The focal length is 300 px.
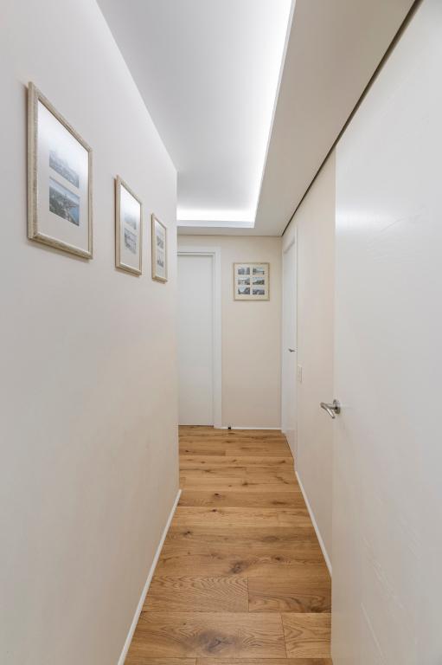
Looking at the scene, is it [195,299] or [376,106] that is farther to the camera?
[195,299]

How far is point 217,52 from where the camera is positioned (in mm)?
1176

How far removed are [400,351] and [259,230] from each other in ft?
8.72

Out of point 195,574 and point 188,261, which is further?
point 188,261

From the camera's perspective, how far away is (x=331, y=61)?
98cm

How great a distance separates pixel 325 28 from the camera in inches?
34.2

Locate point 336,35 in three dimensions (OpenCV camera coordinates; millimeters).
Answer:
(342, -875, 889)

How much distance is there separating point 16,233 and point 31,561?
698mm

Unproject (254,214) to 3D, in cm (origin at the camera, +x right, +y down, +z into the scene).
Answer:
(33, -115, 292)

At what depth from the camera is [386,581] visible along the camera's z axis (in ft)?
2.44

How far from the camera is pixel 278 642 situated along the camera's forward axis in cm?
123

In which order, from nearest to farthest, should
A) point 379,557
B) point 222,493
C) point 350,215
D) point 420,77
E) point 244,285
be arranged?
point 420,77 → point 379,557 → point 350,215 → point 222,493 → point 244,285

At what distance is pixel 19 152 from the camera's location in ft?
1.99

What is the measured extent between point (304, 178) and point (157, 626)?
243cm

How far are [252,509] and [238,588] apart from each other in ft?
1.95

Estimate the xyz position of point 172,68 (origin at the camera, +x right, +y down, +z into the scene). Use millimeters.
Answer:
(-202, -1096, 1252)

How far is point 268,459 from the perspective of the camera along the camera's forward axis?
2.76 m

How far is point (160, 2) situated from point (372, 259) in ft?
3.49

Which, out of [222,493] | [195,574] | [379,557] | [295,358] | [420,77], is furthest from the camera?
[295,358]

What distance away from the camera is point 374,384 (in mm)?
813

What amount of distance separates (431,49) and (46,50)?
823 millimetres

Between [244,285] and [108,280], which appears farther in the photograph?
[244,285]

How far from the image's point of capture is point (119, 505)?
3.71ft
